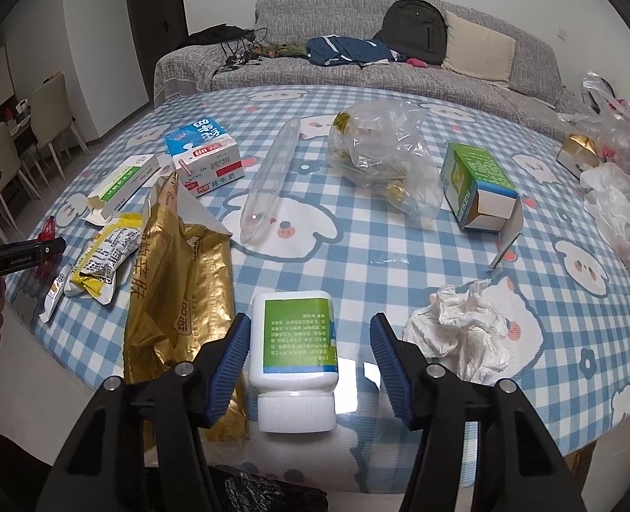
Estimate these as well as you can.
> What's the z-distance of point 194,58 from the camera in mm? Just the number.
773
> distance from camera to point 406,296 in mm? Just the number.
167
> how far is it point 194,58 to point 406,296
Report lengths in mm. Just the number.
1200
> Does point 266,341 lie farther from the camera than point 383,88? (Y/N)
N
